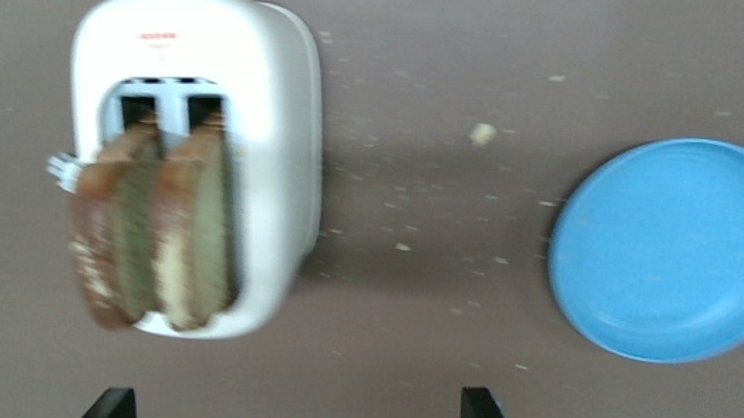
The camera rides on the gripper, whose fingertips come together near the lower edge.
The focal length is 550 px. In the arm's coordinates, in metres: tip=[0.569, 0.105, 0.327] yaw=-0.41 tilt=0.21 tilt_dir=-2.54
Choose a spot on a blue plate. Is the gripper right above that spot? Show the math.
Blue plate: pixel (666, 259)
Spot straight below the gripper: (365, 160)
Offset right in the picture ≈ 0.262 m
Offset up in the picture ≈ -0.084 m
Picture right, in the arm's axes = (cos(yaw), sin(yaw)) = (cos(-0.41), sin(-0.41)) = (0.917, -0.399)
Picture up, in the arm's axes = (-sin(yaw), cos(yaw)) = (0.399, 0.917)
Move = offset right × picture right + offset up × picture up = 0.262 × (0.917, -0.399) + (-0.084) × (0.399, 0.917) = (0.207, -0.182) m
New position = tip + move = (0.569, 0.105) + (0.207, -0.182) = (0.776, -0.077) m
Distance to move = √(0.207² + (-0.182)²) = 0.276 m
Lined up (within 0.02 m)? 0.276 ≥ 0.02, so no
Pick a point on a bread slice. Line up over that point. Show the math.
Bread slice: pixel (192, 191)
Spot straight below the gripper: (365, 160)
Offset right in the picture ≈ -0.074 m
Offset up in the picture ≈ 0.031 m (as if seen from straight overhead; perspective puts the point's pixel below the landing spot)
Picture right, in the arm's axes = (cos(yaw), sin(yaw)) = (cos(-0.41), sin(-0.41)) = (0.917, -0.399)
Picture up, in the arm's axes = (-sin(yaw), cos(yaw)) = (0.399, 0.917)
Move = offset right × picture right + offset up × picture up = -0.074 × (0.917, -0.399) + 0.031 × (0.399, 0.917) = (-0.055, 0.058) m
New position = tip + move = (0.569, 0.105) + (-0.055, 0.058) = (0.514, 0.163) m
Distance to move = √((-0.055)² + 0.058²) = 0.080 m
Lined up before the move (within 0.02 m)? 0.080 ≥ 0.02, so no
